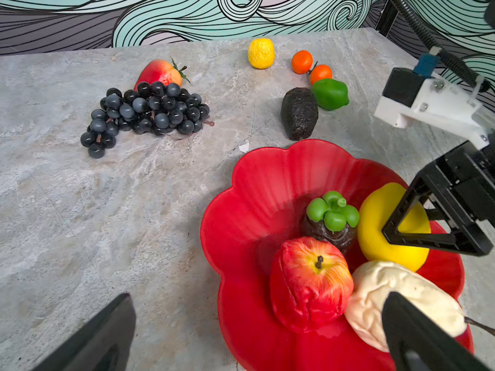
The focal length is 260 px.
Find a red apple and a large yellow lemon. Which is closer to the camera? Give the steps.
Red apple: pixel (310, 280), depth ≈ 20.1 cm
Large yellow lemon: pixel (379, 205), depth ≈ 26.2 cm
Compare the depths: 20.1 < 26.2
Closer to the camera: red apple
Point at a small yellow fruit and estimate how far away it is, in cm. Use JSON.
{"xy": [262, 46], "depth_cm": 49.0}
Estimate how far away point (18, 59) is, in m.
0.431
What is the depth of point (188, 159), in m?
0.350
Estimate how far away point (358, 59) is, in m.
0.622
